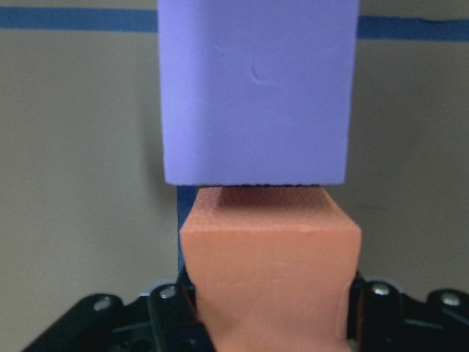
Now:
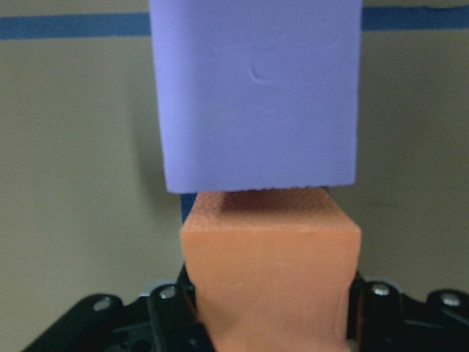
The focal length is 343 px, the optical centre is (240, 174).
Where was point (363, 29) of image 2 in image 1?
[359, 37]
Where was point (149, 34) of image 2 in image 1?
[156, 31]
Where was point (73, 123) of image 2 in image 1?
[77, 114]
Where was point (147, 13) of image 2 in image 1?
[156, 11]
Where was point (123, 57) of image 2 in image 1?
[129, 52]
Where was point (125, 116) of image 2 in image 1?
[129, 110]
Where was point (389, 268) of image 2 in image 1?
[376, 265]
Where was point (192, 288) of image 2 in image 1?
on the gripper
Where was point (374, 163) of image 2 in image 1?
[367, 165]
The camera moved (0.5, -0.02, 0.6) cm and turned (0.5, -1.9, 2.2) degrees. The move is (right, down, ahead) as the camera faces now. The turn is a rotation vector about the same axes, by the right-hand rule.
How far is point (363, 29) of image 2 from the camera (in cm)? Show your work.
Match in image 1: (359, 37)
Lens distortion: small
Without the rotation = (359, 37) rotated by (-0.5, 1.9, -2.2) degrees = (366, 34)
Shift in y = 34 - 29 = 5 px, too small to triangulate
Depth by eye ≈ 15.2 cm
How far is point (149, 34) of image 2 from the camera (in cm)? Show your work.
Match in image 1: (156, 31)
Lens distortion: small
Without the rotation = (156, 31) rotated by (-0.5, 1.9, -2.2) degrees = (163, 39)
Shift in x = 163 - 149 = 14 px
Pixels from centre = 163 - 240 = -77 px
Depth = (focal length × move right - pixels from centre × move ahead) / shift = (343 × 0.5 - (-77) × 0.6) / 14 = (171.5 - (-46.2)) / 14 = 217.7 / 14 = 15.5 cm
